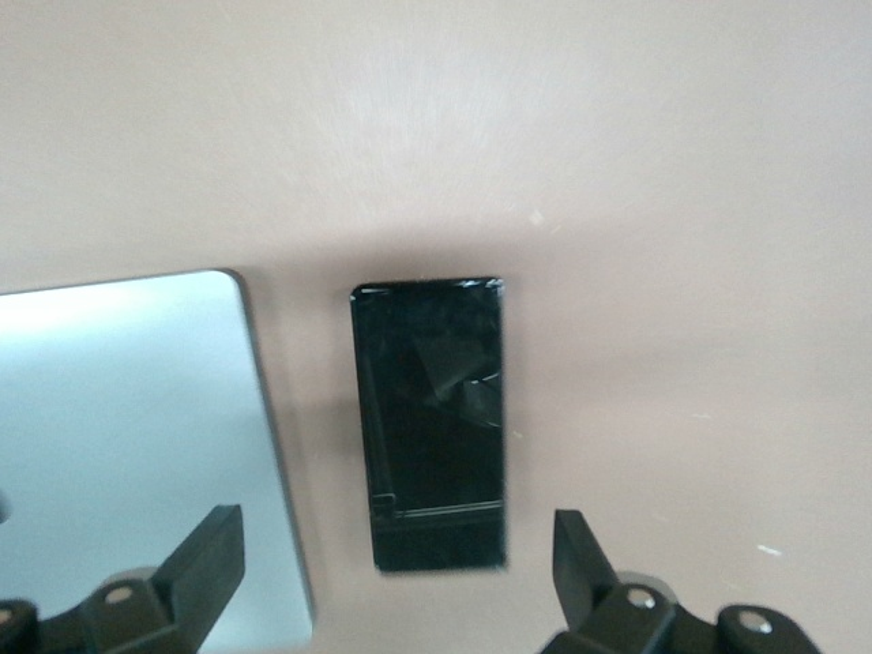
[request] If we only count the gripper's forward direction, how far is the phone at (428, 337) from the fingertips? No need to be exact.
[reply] 9 cm
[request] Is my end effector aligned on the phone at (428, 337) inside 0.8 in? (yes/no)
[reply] no
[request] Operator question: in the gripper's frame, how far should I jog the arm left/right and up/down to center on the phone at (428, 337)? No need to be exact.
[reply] right by 1 cm, up by 5 cm
